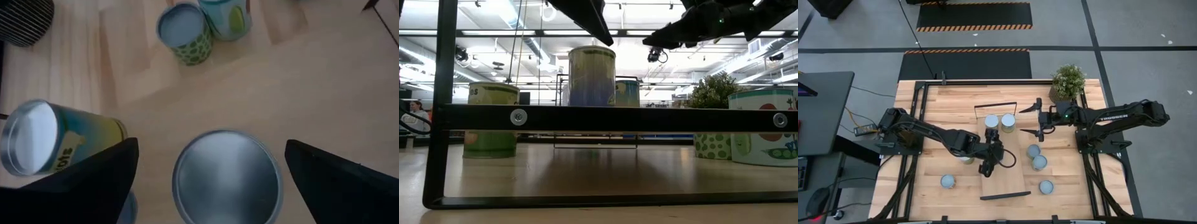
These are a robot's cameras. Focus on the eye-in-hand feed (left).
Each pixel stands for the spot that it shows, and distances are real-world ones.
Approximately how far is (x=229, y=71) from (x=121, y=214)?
0.648ft

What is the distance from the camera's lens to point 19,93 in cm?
38.8

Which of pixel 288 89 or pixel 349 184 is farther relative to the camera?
pixel 288 89

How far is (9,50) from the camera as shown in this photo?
429mm

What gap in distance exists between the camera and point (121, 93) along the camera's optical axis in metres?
0.325

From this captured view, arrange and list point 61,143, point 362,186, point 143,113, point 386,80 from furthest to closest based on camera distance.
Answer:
1. point 143,113
2. point 386,80
3. point 61,143
4. point 362,186

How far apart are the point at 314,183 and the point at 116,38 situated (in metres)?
0.362

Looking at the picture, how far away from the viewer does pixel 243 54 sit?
0.277 meters

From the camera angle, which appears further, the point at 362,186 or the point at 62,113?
the point at 62,113

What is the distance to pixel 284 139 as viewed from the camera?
0.211 m

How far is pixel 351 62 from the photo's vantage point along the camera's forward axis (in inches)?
8.25

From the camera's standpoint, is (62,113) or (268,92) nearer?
(62,113)

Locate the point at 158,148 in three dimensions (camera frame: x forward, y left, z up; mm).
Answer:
(244, 48, -42)

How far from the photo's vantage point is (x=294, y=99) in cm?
21.7

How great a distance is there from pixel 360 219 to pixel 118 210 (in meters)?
0.086

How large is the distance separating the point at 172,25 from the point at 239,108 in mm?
131

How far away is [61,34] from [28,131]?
304 mm

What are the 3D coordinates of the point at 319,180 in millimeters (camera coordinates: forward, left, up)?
(83, -48, -27)

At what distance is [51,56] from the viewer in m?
0.389

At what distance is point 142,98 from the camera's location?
264 millimetres

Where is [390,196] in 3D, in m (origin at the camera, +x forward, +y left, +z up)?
(0.057, -0.052, -0.023)

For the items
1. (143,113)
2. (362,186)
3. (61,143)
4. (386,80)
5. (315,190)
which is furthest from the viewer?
(143,113)

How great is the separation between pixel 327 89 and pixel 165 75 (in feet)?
0.684
